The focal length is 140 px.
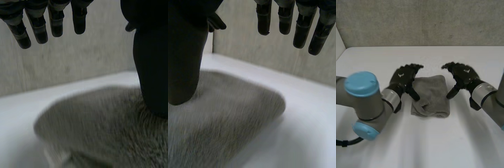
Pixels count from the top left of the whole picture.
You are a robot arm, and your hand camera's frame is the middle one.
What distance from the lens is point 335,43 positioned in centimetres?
52.5

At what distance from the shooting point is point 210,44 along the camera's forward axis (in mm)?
908

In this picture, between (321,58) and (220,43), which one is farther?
(220,43)

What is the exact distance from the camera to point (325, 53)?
553 mm

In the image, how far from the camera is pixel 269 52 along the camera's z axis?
27.65 inches

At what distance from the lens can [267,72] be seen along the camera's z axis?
66.2 cm

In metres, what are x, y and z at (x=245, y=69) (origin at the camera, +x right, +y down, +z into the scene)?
(-0.029, -0.072, 0.674)

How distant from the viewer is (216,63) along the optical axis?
0.715 metres

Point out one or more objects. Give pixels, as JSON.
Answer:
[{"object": "towel", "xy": [200, 130]}]

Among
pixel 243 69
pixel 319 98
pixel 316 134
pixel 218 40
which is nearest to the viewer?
pixel 316 134

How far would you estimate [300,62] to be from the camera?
0.621m

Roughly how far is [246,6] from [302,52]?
39.3cm

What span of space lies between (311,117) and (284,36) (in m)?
0.430

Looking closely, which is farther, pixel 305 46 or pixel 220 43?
pixel 220 43

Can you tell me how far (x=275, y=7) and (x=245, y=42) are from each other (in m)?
0.242

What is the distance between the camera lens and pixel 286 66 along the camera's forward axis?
0.664 meters

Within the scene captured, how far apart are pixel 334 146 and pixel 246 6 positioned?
73.2cm

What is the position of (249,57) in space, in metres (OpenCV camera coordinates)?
(-0.014, -0.148, 0.785)
